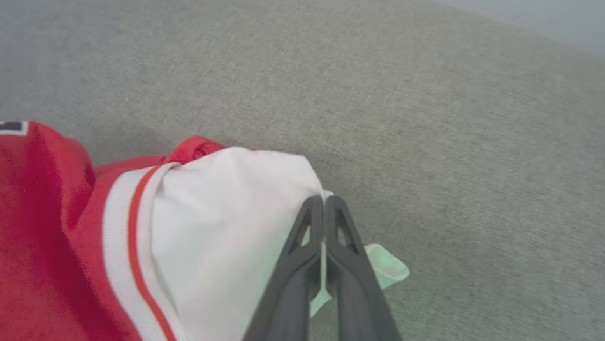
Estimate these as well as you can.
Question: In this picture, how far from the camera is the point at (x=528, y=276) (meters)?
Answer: Approx. 0.174 meters.

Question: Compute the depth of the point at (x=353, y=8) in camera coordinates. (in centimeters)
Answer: Approx. 26.0 centimeters.

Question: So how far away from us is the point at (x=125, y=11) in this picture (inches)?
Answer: Approx. 10.7 inches.

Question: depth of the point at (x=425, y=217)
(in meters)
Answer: Approx. 0.188 meters.

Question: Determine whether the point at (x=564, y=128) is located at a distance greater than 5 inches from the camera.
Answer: Yes.

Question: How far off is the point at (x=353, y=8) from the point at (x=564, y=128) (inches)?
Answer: Approx. 7.3 inches.

